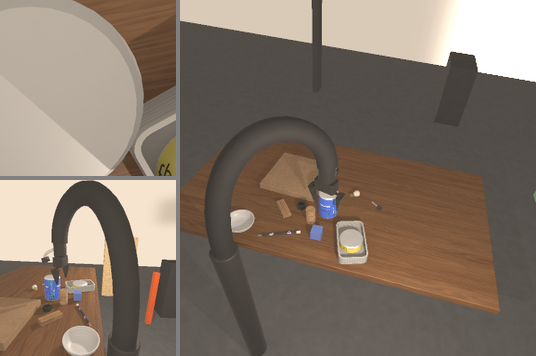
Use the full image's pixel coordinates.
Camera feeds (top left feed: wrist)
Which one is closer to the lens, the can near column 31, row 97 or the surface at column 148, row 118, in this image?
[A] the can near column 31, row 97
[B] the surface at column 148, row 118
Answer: [A]
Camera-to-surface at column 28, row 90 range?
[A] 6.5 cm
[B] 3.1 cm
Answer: [A]
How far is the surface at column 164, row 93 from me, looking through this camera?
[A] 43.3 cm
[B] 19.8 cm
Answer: [B]
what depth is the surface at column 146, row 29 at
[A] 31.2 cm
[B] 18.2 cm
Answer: [B]
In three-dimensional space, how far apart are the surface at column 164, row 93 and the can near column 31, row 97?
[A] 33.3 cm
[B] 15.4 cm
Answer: [B]
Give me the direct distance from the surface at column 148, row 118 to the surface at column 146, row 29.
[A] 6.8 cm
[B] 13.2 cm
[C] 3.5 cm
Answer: [A]
